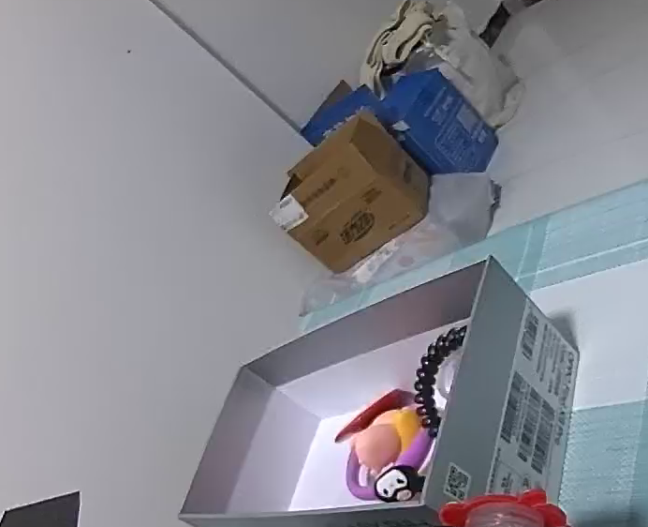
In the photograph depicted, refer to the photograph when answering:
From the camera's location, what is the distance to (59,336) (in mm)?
992

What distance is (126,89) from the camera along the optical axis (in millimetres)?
1194

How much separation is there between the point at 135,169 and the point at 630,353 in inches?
44.37

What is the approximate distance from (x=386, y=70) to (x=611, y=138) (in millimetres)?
604

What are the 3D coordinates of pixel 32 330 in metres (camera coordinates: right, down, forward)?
(-0.544, 0.086, 0.963)

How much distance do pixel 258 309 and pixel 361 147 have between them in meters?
0.40

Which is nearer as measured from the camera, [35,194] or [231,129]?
[35,194]

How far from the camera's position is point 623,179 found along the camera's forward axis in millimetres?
969

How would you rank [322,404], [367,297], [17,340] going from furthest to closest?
[17,340], [367,297], [322,404]

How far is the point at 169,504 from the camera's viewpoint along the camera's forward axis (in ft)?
3.33

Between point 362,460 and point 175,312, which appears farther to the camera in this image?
point 175,312

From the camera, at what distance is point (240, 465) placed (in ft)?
0.99

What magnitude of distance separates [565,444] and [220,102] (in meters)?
1.28

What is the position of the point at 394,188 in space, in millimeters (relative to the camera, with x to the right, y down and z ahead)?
(135, -148, 1141)

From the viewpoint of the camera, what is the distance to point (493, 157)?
1433mm

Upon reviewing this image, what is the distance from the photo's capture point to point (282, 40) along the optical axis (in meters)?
1.51

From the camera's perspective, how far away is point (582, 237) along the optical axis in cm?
26.8

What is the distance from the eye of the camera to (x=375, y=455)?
9.43 inches

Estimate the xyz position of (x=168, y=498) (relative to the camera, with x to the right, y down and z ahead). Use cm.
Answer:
(-31.9, 41.9, 101.7)

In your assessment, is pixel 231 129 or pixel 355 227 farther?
pixel 231 129

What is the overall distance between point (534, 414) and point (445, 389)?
0.05 metres

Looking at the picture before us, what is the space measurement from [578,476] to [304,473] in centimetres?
18.4

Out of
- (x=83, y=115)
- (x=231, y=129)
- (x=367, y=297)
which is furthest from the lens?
(x=231, y=129)
